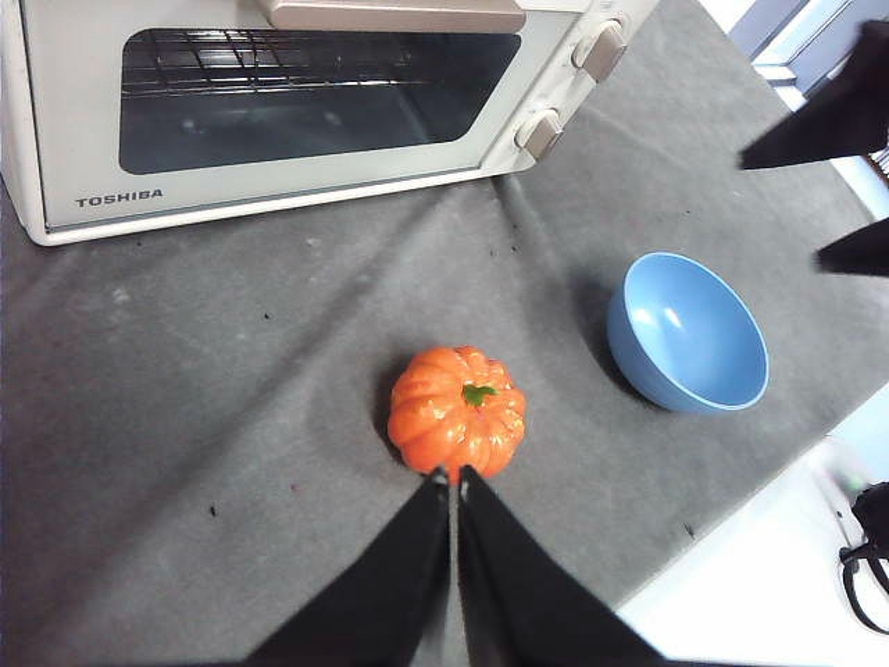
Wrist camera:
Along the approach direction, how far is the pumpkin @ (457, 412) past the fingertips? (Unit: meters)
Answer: Looks like 0.199 meters.
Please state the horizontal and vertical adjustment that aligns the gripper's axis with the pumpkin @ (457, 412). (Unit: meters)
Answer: The gripper should go 0.001 meters to the right and 0.092 meters down.
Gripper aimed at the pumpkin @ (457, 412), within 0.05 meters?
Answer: nope
